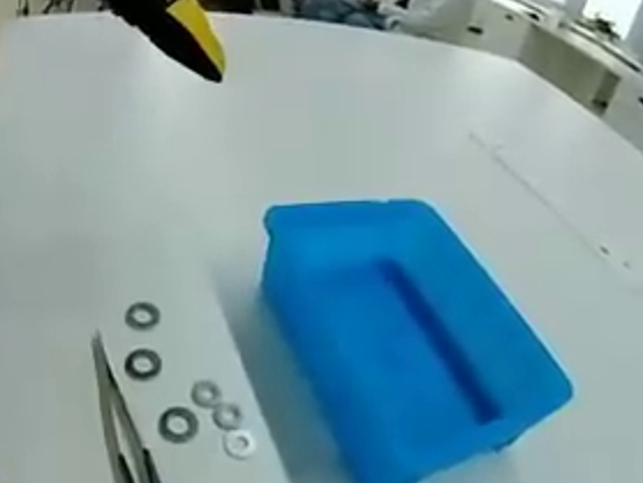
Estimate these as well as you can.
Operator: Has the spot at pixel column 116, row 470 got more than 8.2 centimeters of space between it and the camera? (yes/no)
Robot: yes
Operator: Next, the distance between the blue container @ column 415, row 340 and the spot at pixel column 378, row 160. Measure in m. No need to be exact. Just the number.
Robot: 0.23
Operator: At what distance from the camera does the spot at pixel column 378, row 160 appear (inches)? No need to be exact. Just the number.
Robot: 19
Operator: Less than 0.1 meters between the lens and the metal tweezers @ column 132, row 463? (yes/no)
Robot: no
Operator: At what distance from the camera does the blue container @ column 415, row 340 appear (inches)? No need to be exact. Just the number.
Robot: 12
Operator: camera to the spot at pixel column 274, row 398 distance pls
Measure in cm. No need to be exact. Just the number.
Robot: 24
